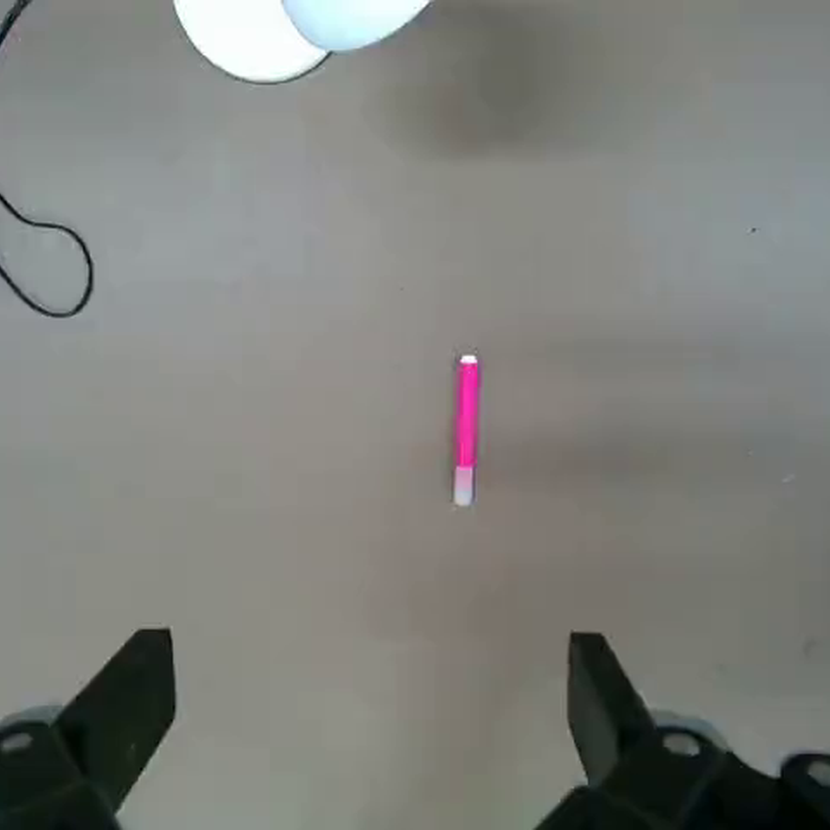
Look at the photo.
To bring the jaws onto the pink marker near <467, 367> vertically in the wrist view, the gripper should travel 0.046 m up.
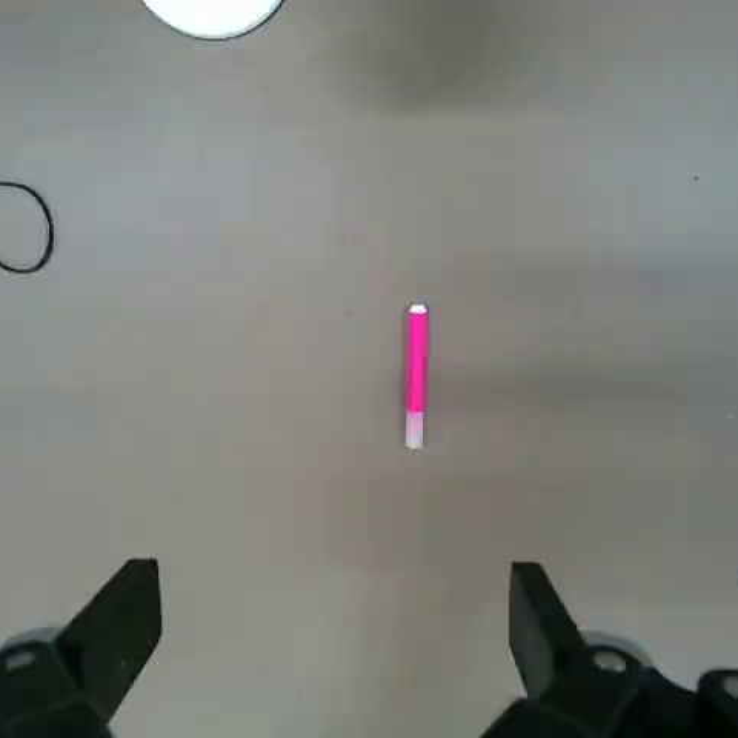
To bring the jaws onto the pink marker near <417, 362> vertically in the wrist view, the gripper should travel 0.016 m up.
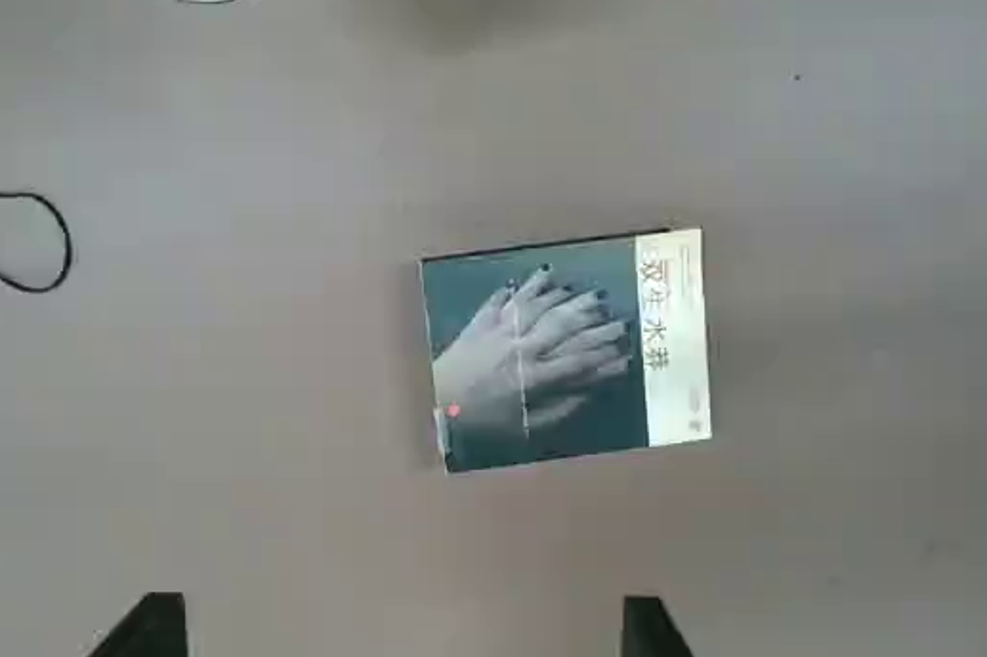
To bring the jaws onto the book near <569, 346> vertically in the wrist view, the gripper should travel 0.013 m up.
